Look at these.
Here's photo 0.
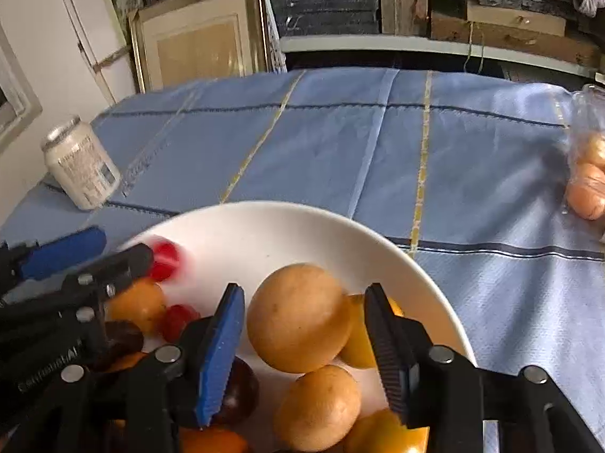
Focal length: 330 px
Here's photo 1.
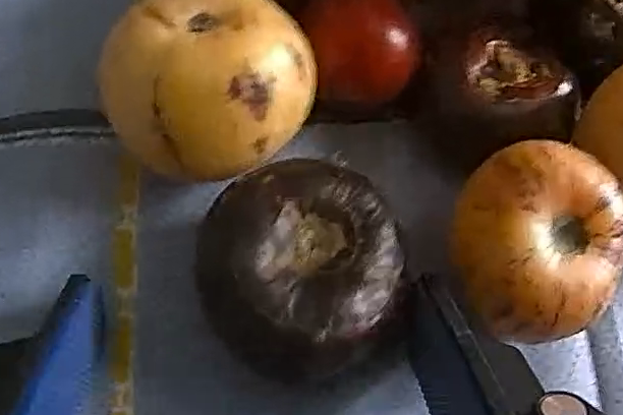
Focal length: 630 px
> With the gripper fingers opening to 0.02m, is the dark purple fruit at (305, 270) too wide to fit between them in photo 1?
Yes
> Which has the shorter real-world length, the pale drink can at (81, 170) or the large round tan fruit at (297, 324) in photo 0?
The large round tan fruit
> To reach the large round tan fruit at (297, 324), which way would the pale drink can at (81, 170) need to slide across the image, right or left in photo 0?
Right
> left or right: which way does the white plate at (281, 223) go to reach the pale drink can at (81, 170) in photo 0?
Left
